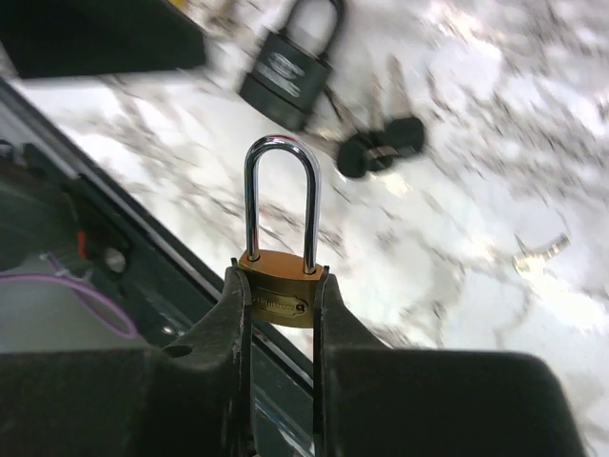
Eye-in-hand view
Input: What's the spatial distance between the spot at pixel [586, 143] and the spot at pixel [506, 168]?
(A) 1.2 centimetres
(B) 4.0 centimetres
(C) 2.2 centimetres
(D) 0.7 centimetres
Output: B
Input: What's the spatial distance between the spot at pixel [36, 344] and the spot at pixel [103, 93]?
(A) 74.4 centimetres
(B) 48.5 centimetres
(C) 31.6 centimetres
(D) 20.6 centimetres
Output: B
Input: What's the spatial distance between the spot at pixel [250, 262] and the spot at pixel [507, 323]?
(A) 19.8 centimetres
(B) 35.4 centimetres
(C) 63.4 centimetres
(D) 113.5 centimetres
Output: A
Input: If I'm looking through this camera, how far away is the spot at pixel [250, 262]?
(A) 2.5 centimetres
(B) 7.5 centimetres
(C) 13.2 centimetres
(D) 4.3 centimetres
Output: C
Input: Check whether the distance from the camera to the spot at pixel [506, 168] is below 10 centimetres.
(A) No
(B) Yes
Output: A
Input: is the camera less than 42 centimetres away from the spot at pixel [586, 143]
(A) Yes
(B) No
Output: A
Input: From where this photo was taken, how far away is the spot at pixel [507, 323]?
(A) 13.6 centimetres
(B) 24.6 centimetres
Output: B
Input: which one is more distant the spot at pixel [409, 94] or the spot at pixel [103, 93]
(A) the spot at pixel [103, 93]
(B) the spot at pixel [409, 94]
Output: A
